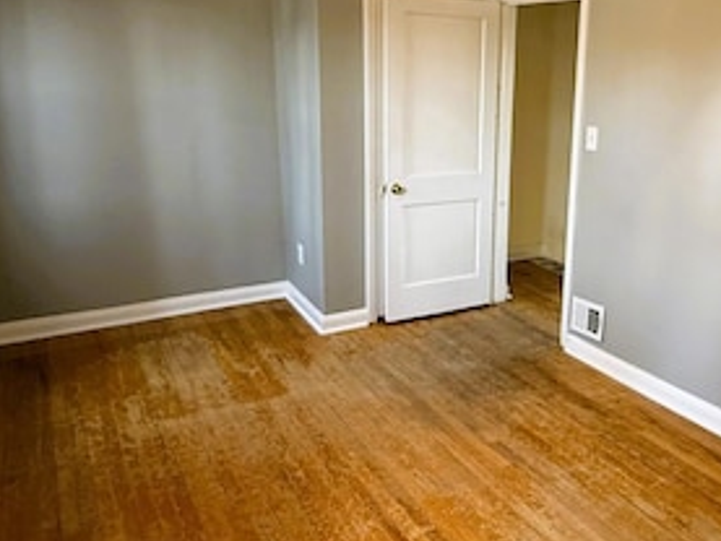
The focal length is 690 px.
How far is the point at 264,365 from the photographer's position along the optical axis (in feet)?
12.7

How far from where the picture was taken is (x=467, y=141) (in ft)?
13.8

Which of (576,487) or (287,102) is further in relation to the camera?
(287,102)

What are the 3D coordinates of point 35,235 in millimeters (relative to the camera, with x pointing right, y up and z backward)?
(-1718, 212, -4220)

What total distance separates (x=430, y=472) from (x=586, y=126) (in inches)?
75.2

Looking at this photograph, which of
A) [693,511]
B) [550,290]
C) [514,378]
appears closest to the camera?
[693,511]

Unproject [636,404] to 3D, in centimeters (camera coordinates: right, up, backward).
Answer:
(137, -66, -324)

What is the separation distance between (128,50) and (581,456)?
129 inches

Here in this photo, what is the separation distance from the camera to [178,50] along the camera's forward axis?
424 centimetres

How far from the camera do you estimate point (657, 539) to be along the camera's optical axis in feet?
7.60

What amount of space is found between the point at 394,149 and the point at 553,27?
230 cm

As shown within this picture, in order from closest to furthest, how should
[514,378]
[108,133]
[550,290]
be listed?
[514,378]
[108,133]
[550,290]

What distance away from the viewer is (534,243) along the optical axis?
5.92m

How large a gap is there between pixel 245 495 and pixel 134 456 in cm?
58

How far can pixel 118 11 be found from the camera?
407cm

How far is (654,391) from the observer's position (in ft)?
10.7

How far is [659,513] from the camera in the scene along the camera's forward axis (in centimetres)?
245

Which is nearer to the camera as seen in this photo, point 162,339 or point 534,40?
point 162,339

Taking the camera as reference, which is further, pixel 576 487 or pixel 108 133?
pixel 108 133

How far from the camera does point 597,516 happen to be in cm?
247

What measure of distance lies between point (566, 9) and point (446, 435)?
385 centimetres

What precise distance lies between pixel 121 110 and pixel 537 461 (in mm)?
3016

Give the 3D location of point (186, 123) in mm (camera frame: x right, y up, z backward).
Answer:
(-988, 893, -4366)
